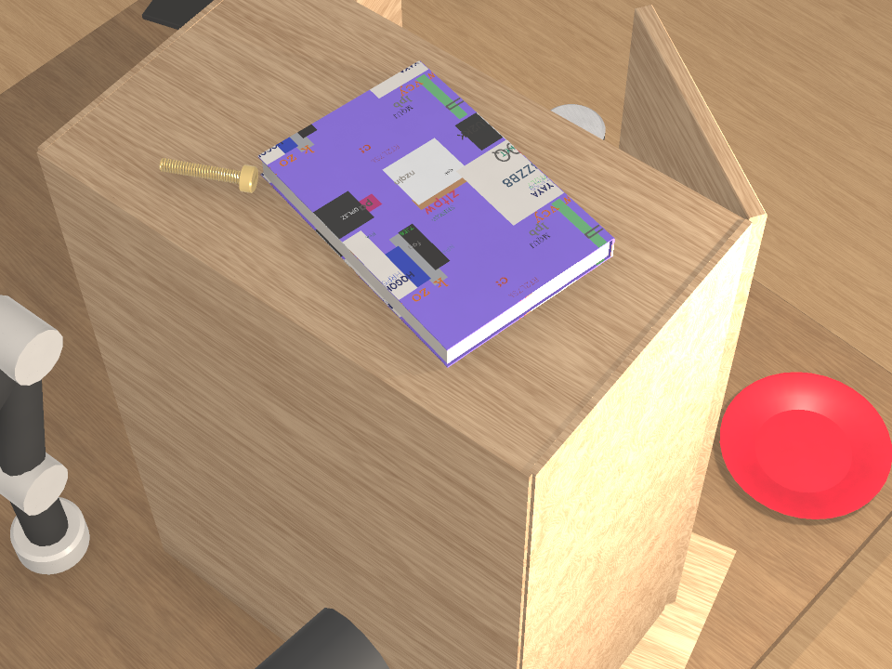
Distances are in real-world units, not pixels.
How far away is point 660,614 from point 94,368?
26.28 inches

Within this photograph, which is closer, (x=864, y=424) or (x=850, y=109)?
(x=864, y=424)

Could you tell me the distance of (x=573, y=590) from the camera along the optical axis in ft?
4.230

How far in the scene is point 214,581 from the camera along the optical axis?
5.443 feet

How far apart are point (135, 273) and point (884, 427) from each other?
0.879 metres

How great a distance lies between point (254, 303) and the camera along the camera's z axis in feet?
3.701

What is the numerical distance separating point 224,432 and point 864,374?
79.2 centimetres

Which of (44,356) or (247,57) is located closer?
(247,57)

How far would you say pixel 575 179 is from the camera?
1.175m

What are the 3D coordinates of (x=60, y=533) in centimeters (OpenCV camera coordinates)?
(-38.4, 19.9, 166.5)

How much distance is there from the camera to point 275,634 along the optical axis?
1.647 metres

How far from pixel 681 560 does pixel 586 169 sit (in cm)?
53.8

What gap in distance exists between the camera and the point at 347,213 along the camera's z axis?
3.718 feet

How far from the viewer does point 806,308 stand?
2.634 metres

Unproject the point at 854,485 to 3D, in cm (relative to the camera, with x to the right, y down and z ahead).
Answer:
(42.2, 15.6, 172.6)

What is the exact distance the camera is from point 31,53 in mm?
2964

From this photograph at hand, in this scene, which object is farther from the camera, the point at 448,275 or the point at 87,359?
the point at 87,359
